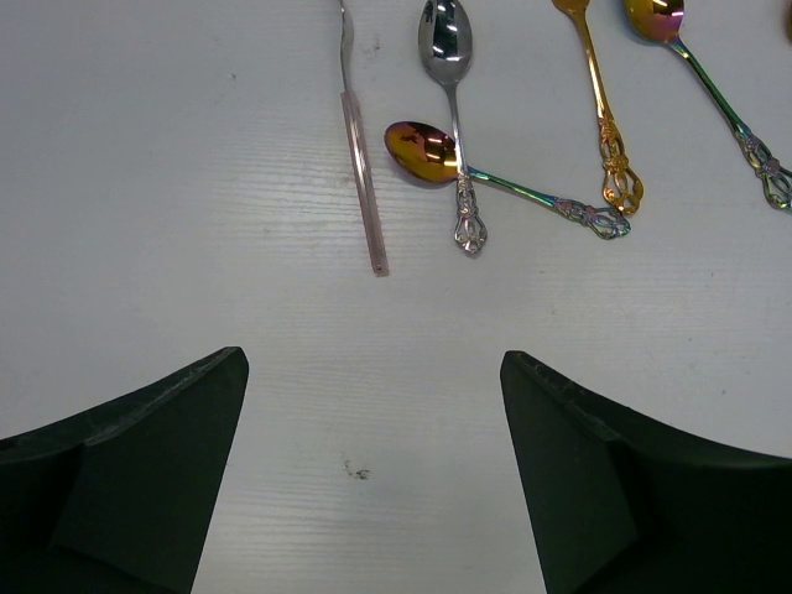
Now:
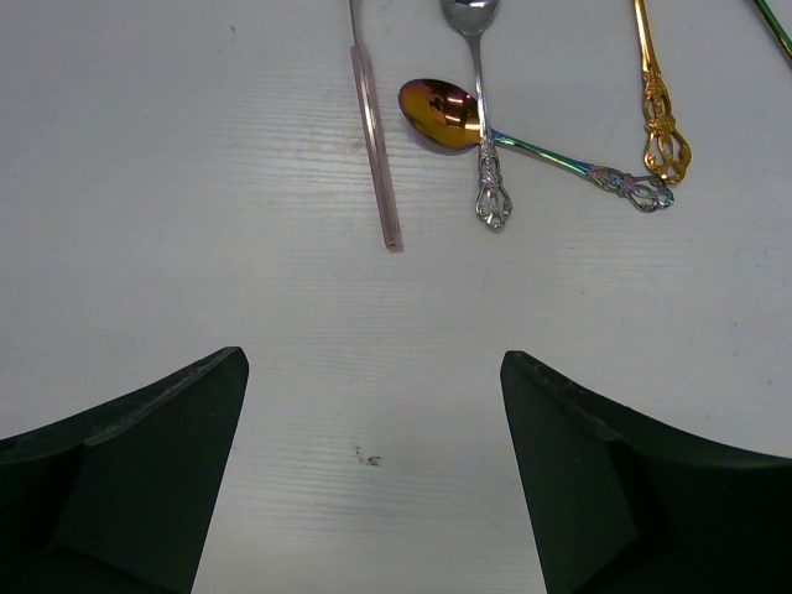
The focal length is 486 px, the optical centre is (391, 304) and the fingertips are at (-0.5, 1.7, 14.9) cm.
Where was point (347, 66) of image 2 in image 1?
[337, 110]
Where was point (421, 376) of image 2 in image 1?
[407, 392]
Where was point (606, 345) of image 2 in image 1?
[577, 360]
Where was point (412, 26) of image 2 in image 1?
[396, 76]
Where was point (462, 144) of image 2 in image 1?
[441, 179]
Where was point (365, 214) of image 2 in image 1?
[354, 242]
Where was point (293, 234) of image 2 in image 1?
[287, 260]
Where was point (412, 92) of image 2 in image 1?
[396, 132]
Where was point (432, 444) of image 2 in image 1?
[418, 458]
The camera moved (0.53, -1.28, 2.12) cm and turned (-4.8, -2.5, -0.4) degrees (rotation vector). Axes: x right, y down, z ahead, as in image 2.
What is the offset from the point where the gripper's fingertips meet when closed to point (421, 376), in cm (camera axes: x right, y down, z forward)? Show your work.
In image 1: (407, 392)
Lens distortion: small
Without the rotation = (407, 392) rotated by (4.8, 2.5, 0.4) degrees = (428, 351)
Parallax in y = 351 − 376 = -25 px
Pixels from centre = 351 − 304 = 47 px
Depth = (focal length × move down − pixels from centre × move ahead) / parallax = (486 × (-1.28) − 47 × 2.12) / (-25) = (-622.08 − 99.64) / (-25) = -721.72 / (-25) = 28.9 cm
Right of the camera = (x − centre x) × depth / focal length = (421 − 391) × 28.9 / 486 = 1.8 cm
Down from the camera = (y − centre y) × depth / focal length = (376 − 304) × 28.9 / 486 = 4.3 cm
Offset = (right, down, depth) − fingertips = (1.8, 4.3, 28.9) − (-0.5, 1.7, 14.9) = (2.3, 2.6, 14.0) cm
Between the fingers? no
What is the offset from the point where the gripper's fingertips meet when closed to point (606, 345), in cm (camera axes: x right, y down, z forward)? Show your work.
In image 1: (577, 360)
Lens distortion: small
Without the rotation = (577, 360) rotated by (4.8, 2.5, 0.4) degrees = (600, 321)
Parallax in y = 321 − 345 = -24 px
Pixels from centre = 321 − 304 = 17 px
Depth = (focal length × move down − pixels from centre × move ahead) / parallax = (486 × (-1.28) − 17 × 2.12) / (-24) = (-622.08 − 36.04) / (-24) = -658.12 / (-24) = 27.4 cm
Right of the camera ≈ 12.3 cm
Down from the camera ≈ 2.3 cm
Offset = (right, down, depth) − fingertips = (12.3, 2.3, 27.4) − (-0.5, 1.7, 14.9) = (12.8, 0.6, 12.5) cm
Between the fingers? no
